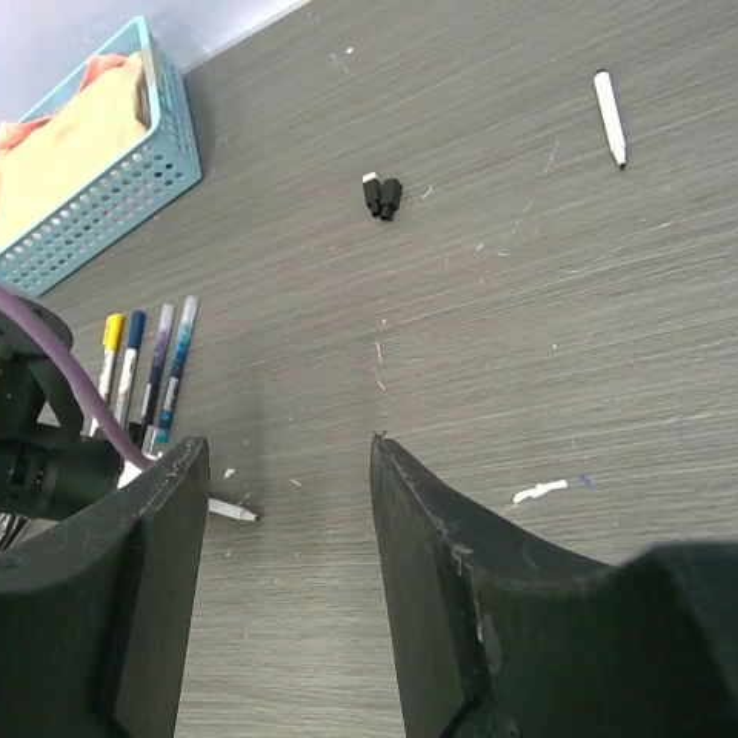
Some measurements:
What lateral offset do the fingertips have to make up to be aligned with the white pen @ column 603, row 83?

right by 21.8 centimetres

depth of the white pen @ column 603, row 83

41.6 centimetres

